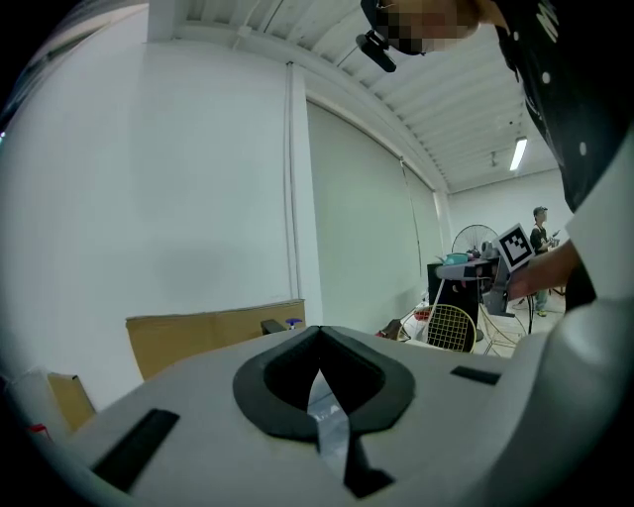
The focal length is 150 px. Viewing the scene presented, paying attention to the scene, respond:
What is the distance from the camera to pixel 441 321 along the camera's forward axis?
944 mm

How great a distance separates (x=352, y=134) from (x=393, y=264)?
1.378 meters

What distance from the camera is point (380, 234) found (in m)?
1.278

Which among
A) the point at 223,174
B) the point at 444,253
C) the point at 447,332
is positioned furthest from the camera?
the point at 444,253

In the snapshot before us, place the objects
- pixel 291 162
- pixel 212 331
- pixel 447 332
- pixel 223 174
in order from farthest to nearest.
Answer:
pixel 447 332 > pixel 291 162 > pixel 223 174 > pixel 212 331

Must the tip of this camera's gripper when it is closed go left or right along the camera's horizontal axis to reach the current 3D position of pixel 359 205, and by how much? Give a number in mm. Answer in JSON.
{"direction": "right", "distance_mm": 312}

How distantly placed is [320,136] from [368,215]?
75.0 centimetres

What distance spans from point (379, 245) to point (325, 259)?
0.613 metres

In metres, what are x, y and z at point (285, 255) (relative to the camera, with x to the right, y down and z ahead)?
(-0.133, 0.018, 0.587)

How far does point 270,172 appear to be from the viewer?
0.585 m

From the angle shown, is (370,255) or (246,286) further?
(370,255)

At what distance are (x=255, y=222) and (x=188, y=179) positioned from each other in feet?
0.967

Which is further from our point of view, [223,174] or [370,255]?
[370,255]

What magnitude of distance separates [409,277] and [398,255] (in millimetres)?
366

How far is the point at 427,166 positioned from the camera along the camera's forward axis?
2.192 meters

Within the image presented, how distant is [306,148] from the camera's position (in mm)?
671

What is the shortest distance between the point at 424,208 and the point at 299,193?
2.579m

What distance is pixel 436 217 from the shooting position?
2780 millimetres

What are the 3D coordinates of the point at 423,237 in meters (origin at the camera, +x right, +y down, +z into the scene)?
(1.604, -0.221, 2.023)

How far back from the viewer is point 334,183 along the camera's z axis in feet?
3.340

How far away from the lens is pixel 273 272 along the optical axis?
1.810 ft

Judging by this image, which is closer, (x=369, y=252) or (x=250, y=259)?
(x=250, y=259)

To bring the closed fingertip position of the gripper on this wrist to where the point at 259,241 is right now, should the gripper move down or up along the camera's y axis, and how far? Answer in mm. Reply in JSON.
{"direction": "up", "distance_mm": 92}

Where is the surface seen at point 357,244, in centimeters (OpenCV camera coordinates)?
(27.9, -5.5, 107.4)

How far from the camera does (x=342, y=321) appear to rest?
921mm

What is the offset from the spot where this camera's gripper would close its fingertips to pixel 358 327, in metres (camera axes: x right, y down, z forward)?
(0.275, 0.498, 0.890)

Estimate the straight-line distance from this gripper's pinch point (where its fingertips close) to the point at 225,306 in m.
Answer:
0.479
